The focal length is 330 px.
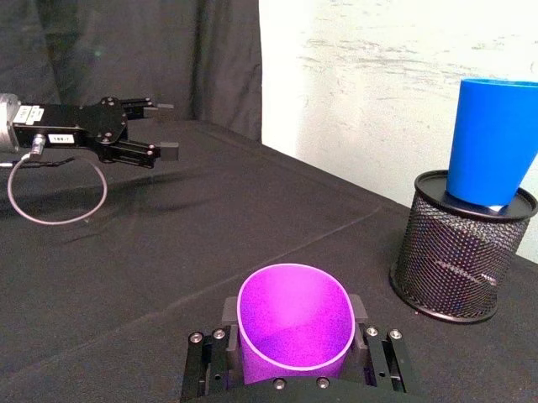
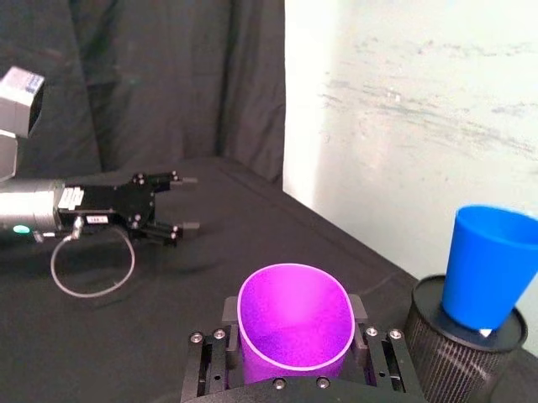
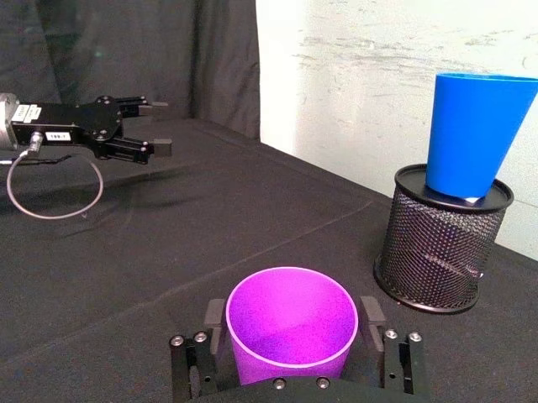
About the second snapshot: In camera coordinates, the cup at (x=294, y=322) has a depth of 7 inches.
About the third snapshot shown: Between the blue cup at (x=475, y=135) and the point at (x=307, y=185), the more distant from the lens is the point at (x=307, y=185).
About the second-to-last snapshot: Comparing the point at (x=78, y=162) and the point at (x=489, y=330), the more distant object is the point at (x=78, y=162).
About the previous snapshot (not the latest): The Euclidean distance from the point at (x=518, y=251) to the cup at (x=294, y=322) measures 6 inches.
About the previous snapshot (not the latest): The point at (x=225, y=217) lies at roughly 23 inches from the camera.
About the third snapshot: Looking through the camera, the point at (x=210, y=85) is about 35 inches away.
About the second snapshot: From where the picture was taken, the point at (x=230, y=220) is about 23 inches away.
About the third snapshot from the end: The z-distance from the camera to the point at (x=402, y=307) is 11 inches.
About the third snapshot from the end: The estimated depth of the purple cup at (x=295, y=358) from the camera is 7 inches.
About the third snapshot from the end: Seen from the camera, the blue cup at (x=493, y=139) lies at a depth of 8 inches.
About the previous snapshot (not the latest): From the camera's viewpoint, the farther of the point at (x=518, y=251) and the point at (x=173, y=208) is the point at (x=173, y=208).
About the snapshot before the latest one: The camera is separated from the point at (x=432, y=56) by 26 inches.
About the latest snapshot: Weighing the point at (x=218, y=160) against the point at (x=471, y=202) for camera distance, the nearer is the point at (x=471, y=202).
